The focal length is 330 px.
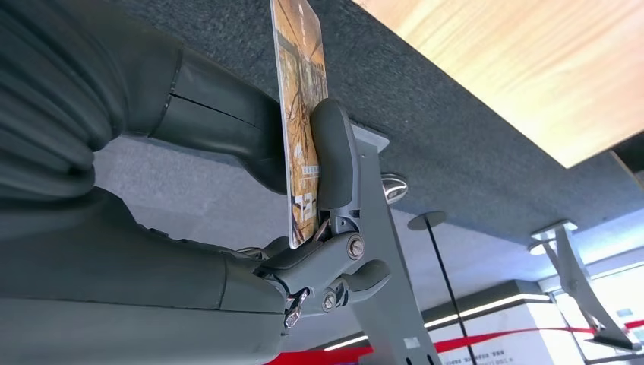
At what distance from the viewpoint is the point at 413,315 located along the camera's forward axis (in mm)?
1050

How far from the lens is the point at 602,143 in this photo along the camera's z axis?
15.11 inches

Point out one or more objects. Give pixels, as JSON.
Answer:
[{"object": "card", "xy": [300, 99]}]
